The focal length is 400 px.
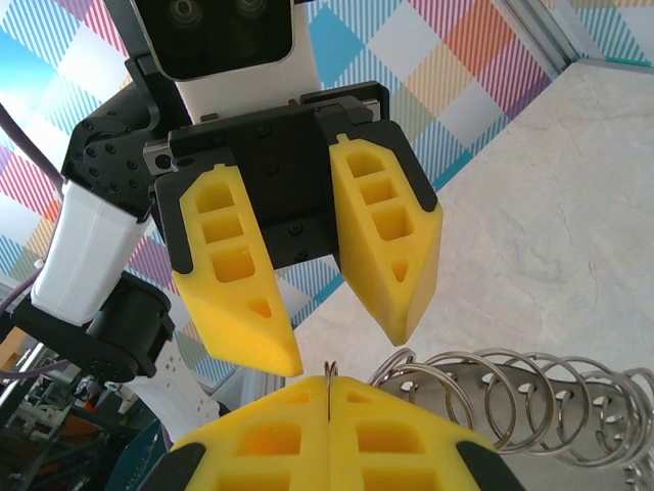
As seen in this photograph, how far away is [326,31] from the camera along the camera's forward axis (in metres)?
0.628

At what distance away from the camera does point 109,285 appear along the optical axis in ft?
1.122

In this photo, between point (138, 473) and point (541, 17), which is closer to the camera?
point (541, 17)

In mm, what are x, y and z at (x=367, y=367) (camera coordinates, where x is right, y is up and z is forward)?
(65, -174, 579)

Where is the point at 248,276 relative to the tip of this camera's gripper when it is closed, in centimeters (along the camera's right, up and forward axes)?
(-2.2, 2.7, 2.2)

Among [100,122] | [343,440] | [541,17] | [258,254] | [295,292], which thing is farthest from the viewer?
[295,292]

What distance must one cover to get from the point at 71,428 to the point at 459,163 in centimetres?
365.6

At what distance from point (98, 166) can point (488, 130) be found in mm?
674

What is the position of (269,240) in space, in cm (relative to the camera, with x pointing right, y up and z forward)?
(-2.2, 0.2, 16.7)

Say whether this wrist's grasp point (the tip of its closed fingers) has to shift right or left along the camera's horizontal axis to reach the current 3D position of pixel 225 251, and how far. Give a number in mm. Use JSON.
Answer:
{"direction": "left", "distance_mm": 28}

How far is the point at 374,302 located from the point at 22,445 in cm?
358.7

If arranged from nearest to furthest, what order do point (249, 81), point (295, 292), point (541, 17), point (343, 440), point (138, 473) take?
point (343, 440) → point (249, 81) → point (541, 17) → point (295, 292) → point (138, 473)

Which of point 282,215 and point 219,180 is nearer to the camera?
point 219,180

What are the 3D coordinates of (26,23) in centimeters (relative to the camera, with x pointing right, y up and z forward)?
(-44.6, 33.7, 60.0)

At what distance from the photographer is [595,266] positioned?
1.291 feet

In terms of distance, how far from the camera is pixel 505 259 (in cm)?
49.2

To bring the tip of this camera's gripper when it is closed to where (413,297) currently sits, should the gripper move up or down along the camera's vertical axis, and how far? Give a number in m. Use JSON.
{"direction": "up", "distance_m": 0.022}

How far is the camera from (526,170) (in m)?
0.553

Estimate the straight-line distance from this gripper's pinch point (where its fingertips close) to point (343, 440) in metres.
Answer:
0.029

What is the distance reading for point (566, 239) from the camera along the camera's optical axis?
437 millimetres

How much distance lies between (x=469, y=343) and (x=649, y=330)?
173mm

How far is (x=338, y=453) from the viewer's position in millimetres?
60

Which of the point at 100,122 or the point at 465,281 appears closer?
the point at 100,122

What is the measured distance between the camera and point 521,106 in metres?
0.707

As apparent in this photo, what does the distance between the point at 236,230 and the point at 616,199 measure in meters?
0.451

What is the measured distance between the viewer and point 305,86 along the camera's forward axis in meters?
0.155

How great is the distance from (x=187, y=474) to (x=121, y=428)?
155.85 inches
